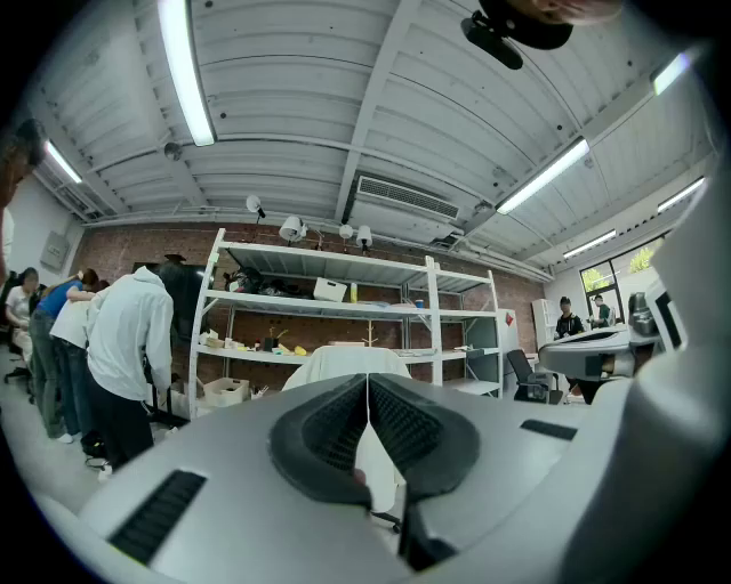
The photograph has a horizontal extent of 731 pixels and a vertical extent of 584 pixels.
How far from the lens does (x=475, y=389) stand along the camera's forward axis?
151.6cm

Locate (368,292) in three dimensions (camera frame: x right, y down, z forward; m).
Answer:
(0.035, 0.015, 2.069)

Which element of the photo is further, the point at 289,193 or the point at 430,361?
the point at 289,193

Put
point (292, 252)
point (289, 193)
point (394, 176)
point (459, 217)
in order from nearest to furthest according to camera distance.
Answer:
1. point (292, 252)
2. point (394, 176)
3. point (289, 193)
4. point (459, 217)

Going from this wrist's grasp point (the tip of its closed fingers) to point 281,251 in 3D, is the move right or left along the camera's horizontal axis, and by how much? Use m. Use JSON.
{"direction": "left", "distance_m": 0.675}

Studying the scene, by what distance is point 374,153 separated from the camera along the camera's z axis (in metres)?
1.238

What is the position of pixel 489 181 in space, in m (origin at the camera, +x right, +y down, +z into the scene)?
(1.446, -1.283, 1.555)

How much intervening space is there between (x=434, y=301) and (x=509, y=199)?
1343 millimetres

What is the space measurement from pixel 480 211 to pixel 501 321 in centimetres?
151.3

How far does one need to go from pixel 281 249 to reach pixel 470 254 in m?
2.617

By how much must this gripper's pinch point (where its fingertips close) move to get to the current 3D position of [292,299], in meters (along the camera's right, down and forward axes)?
(-0.535, 0.005, 1.090)

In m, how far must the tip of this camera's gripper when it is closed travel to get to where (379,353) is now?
0.519

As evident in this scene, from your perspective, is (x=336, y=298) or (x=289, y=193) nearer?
(x=336, y=298)

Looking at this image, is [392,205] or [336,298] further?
[392,205]

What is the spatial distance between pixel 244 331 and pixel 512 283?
4.754 m

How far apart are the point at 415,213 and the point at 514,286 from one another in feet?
10.051

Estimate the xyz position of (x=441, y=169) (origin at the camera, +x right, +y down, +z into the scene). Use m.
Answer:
(0.805, -1.298, 1.518)

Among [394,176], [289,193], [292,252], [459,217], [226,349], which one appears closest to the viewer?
[226,349]

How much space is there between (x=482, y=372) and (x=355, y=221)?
249.2 centimetres

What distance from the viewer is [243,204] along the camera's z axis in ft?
6.470

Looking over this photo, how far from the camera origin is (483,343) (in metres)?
1.918

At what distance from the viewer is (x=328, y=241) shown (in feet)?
6.945

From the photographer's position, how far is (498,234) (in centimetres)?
249.0

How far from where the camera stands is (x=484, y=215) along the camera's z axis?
1.947 metres

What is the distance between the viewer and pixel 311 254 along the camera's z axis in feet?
4.379

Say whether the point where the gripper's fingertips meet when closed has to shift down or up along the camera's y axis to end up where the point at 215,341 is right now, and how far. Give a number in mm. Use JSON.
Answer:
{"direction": "down", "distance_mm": 313}

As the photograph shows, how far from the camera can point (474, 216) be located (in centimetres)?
214.6
